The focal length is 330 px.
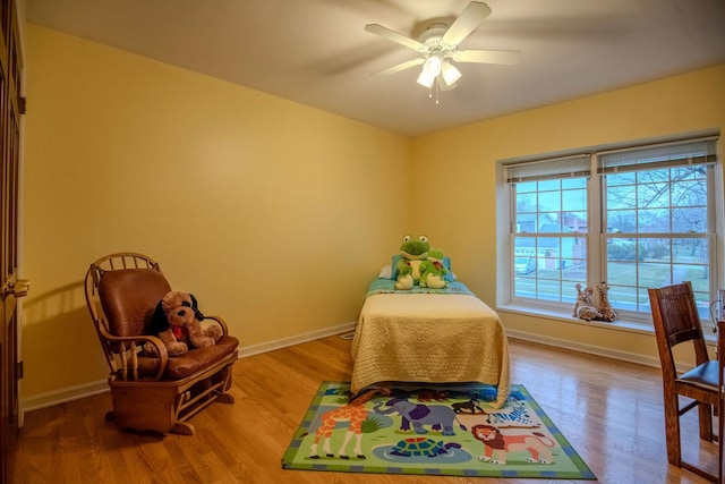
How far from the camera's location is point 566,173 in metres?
3.53

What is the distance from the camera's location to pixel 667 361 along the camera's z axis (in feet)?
5.26

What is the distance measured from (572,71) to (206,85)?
3006 millimetres

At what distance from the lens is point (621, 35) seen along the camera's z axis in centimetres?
219

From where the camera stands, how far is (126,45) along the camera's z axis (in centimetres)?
236

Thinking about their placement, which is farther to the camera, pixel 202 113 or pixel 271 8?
pixel 202 113

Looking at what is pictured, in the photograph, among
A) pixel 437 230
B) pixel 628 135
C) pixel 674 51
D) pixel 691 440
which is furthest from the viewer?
pixel 437 230

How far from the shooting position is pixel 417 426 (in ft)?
6.40

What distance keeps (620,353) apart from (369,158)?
10.7 ft

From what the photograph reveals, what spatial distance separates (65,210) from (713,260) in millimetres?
4961

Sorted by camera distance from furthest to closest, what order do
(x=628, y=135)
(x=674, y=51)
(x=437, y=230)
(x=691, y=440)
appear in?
(x=437, y=230), (x=628, y=135), (x=674, y=51), (x=691, y=440)

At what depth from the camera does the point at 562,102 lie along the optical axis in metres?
3.32

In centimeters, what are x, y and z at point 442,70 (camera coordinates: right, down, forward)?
(54, -116, 226)

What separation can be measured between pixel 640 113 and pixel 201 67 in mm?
3744

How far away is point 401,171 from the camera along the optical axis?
4.58 m

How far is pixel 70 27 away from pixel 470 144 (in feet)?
12.1

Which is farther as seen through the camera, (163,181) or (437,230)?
(437,230)

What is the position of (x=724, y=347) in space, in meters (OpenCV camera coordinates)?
(1.42, 0.41, 1.31)

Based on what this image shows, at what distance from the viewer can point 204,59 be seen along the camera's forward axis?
101 inches

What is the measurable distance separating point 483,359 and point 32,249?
9.80ft

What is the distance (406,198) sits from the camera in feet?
15.3

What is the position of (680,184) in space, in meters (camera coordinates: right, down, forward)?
(2.82, -0.51, 2.97)

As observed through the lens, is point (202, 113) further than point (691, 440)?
Yes
